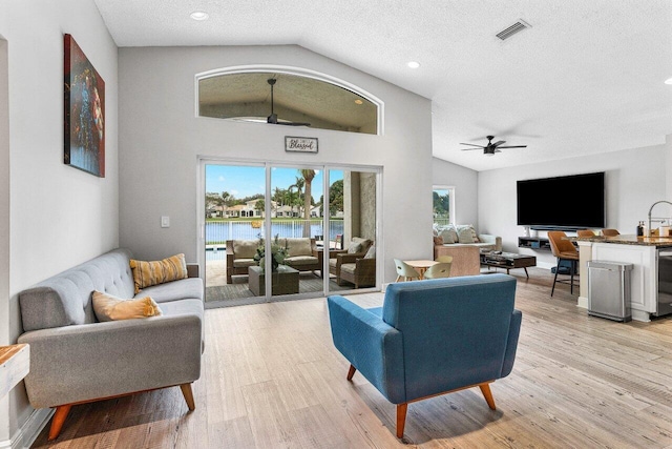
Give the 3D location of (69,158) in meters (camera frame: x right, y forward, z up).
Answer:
(-1.93, 2.58, 0.48)

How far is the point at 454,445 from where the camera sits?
1893 millimetres

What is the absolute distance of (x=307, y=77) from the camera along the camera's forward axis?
532 centimetres

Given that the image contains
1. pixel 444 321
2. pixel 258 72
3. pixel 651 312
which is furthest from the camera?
pixel 258 72

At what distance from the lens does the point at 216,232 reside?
193 inches

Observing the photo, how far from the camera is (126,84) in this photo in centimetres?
436

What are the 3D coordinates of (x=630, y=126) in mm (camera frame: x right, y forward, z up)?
(4977, 6012, 1650)

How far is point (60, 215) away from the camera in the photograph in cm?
249

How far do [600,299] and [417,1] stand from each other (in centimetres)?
392

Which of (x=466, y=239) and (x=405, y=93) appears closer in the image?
(x=405, y=93)

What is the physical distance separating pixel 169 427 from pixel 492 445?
5.97 ft

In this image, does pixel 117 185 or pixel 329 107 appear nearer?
pixel 117 185

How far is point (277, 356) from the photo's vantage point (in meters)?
3.11

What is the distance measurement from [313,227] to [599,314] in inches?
148

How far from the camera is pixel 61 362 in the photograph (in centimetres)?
190

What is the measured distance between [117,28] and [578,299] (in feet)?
22.3

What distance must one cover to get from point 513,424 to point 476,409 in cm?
23

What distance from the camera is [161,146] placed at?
177 inches

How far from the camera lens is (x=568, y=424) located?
2.08 m

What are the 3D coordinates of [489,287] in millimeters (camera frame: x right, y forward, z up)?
(857, 1981, -351)

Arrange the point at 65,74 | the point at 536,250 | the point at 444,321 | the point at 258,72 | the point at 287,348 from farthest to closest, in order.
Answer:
1. the point at 536,250
2. the point at 258,72
3. the point at 287,348
4. the point at 65,74
5. the point at 444,321

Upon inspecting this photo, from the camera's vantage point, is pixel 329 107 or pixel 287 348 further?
pixel 329 107

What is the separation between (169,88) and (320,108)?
6.78 ft
